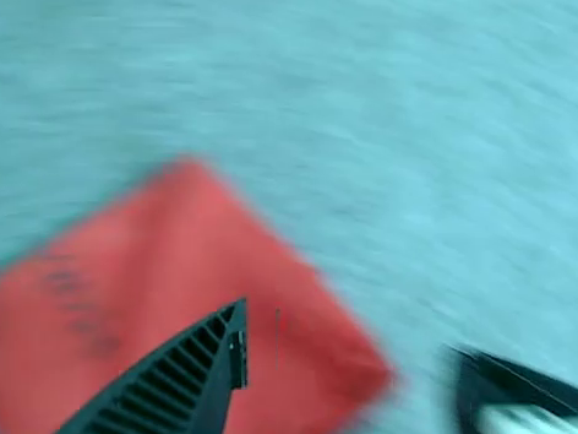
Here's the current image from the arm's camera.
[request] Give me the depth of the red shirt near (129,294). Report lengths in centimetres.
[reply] 24.0 cm
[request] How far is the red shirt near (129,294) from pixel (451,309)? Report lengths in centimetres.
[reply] 15.2 cm
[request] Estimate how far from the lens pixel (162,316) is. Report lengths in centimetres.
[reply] 24.1 cm
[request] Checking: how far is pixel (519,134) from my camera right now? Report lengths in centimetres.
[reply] 30.6 cm
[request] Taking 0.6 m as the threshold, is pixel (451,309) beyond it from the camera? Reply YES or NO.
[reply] NO
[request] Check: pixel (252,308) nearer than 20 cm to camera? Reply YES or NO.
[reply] NO
